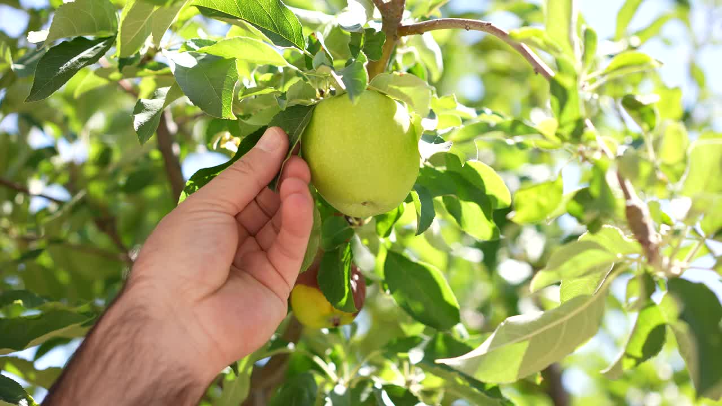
1. Grasp planning: width of the green apple at 361,152? Measure in meters. Reply in plain English.
Edge to edge, the green apple at 361,152 spans 0.072 metres.
2. Tell me the distance from the viewpoint to the green apple at 361,152. Measure in meters. Reply in plain English.
As far as I can tell, the green apple at 361,152 is 0.561 metres from the camera.
3. What's the range from the camera to the green leaf at 533,339? Measure in meters. Reply in plain English.
The depth at the green leaf at 533,339 is 0.553 metres.
